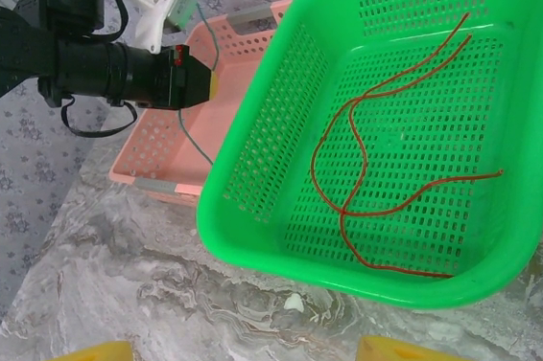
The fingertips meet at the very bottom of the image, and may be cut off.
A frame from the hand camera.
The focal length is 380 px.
What's the depth of the green basket at (472, 121) in this frame? Answer in mm. A rough figure will do. Answer: 358 millimeters
Tell me the sideways offset of the green basket at (472, 121) relative to the end effector. Answer in mm. A rough figure will do. Answer: Right: 224 millimeters
